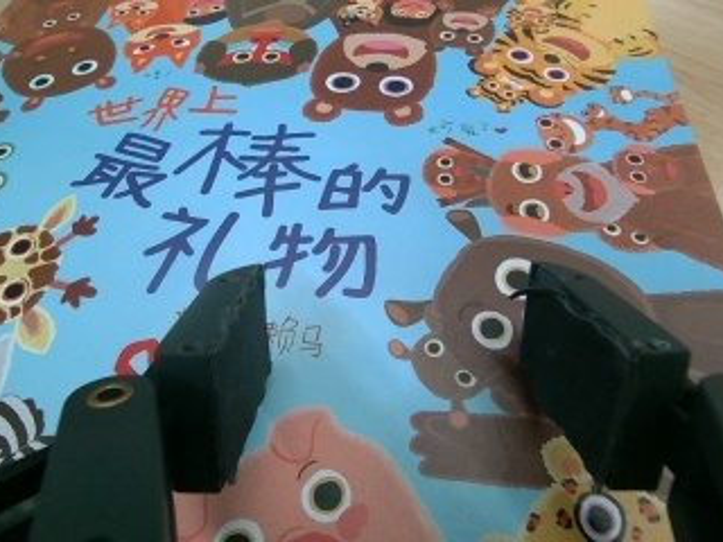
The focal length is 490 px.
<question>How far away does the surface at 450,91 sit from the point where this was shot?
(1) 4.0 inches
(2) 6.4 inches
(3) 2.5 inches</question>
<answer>(2)</answer>
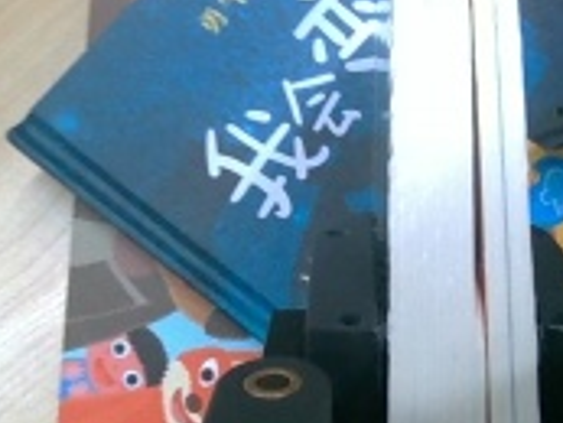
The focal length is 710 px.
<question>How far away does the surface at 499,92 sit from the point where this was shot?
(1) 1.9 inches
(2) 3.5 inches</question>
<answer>(2)</answer>
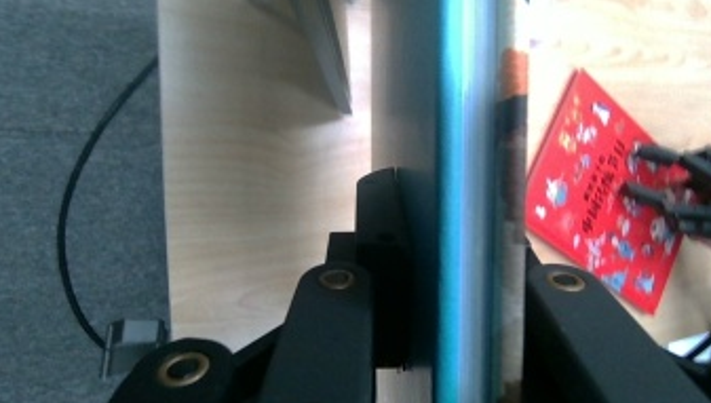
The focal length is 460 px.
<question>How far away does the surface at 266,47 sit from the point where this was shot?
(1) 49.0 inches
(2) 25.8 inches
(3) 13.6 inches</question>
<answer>(3)</answer>
